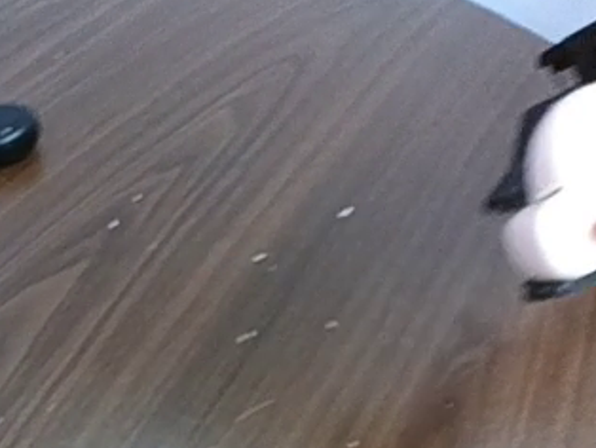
> Report the depth value at the surface at (x=84, y=69).
roughly 0.400 metres
> Report the depth value at the surface at (x=14, y=166).
roughly 0.329 metres
> Report the depth value at the surface at (x=31, y=424).
roughly 0.233 metres
> Report the depth value at the surface at (x=581, y=160).
roughly 0.128 metres
> Report the depth value at the surface at (x=331, y=306).
roughly 0.305 metres
